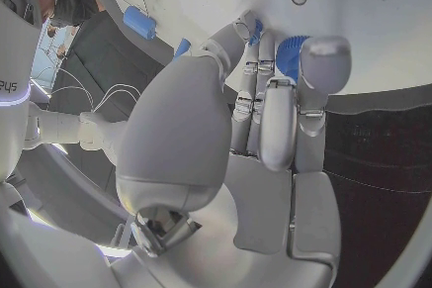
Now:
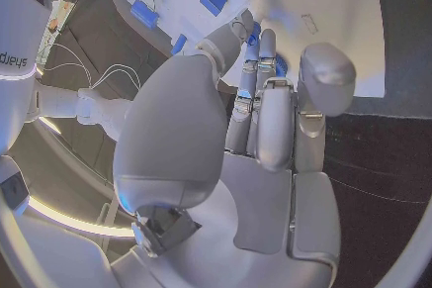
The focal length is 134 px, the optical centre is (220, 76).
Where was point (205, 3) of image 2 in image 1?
out of view
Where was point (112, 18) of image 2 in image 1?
[116, 38]
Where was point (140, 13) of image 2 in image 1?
[134, 21]
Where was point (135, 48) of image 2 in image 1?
[142, 67]
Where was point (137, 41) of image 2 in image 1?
[144, 59]
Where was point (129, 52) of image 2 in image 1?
[135, 72]
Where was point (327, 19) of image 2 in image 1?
out of view
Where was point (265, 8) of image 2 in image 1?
out of view
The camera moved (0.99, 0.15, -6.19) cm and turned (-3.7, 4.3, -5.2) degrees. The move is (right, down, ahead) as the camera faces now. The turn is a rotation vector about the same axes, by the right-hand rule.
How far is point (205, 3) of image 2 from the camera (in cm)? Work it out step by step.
In image 1: out of view, so can't triangulate
Depth ~ 11.9 cm
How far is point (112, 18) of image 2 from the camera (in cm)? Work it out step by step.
In image 1: (116, 38)
Lens distortion: too large to triangulate
Depth ~ 102.8 cm
